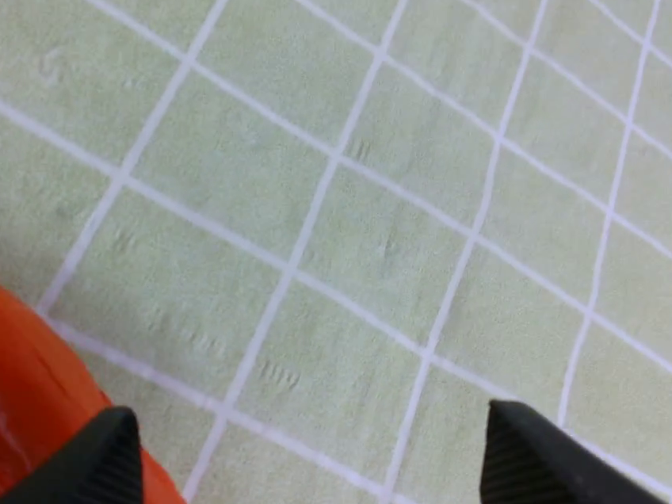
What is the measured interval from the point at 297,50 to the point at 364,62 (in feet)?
0.071

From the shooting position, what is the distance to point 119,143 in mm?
173

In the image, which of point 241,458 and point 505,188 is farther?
point 505,188

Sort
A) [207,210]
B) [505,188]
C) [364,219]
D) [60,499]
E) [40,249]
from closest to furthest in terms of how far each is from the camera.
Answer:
[60,499] → [40,249] → [207,210] → [364,219] → [505,188]

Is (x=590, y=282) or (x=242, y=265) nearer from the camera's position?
(x=242, y=265)

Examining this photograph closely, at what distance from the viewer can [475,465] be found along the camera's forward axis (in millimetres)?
195

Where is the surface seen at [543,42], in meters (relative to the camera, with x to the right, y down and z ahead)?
(0.071, -0.072, 0.255)

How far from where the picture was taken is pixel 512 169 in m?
0.232

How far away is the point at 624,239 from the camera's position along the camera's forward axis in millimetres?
247

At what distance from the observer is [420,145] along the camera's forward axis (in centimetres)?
21.7

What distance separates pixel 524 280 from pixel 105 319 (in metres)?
0.125

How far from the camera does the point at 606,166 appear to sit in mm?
253

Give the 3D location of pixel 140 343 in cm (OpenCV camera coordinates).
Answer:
(-4.5, 2.1, 16.2)

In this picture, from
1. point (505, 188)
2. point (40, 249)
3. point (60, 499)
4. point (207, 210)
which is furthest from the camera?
point (505, 188)

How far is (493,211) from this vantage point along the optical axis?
22.3cm

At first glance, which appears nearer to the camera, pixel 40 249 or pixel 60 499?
pixel 60 499

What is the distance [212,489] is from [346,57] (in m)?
0.127

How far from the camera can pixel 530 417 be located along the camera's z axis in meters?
0.108

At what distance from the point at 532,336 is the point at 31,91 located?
0.501 feet

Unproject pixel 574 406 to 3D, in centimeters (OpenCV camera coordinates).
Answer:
(7.1, 4.6, 21.7)

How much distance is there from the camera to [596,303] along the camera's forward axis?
0.233 meters
